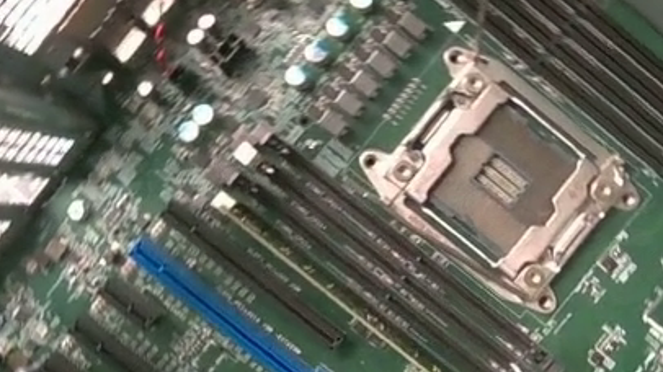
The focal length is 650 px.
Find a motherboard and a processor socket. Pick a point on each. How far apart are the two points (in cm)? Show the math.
Motherboard: pixel (407, 168), depth ≈ 26.5 cm
Processor socket: pixel (493, 177), depth ≈ 26.9 cm
Difference in the image plane ≈ 3.6 cm
Depth difference = 26.9 - 26.5 = 0.4 cm
Total distance = √(difference in the image plane² + depth difference²) = √(3.6² + 0.4²) = 3.6 cm
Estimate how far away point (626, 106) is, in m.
0.266
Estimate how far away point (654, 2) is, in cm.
25.8
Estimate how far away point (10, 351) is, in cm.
26.8
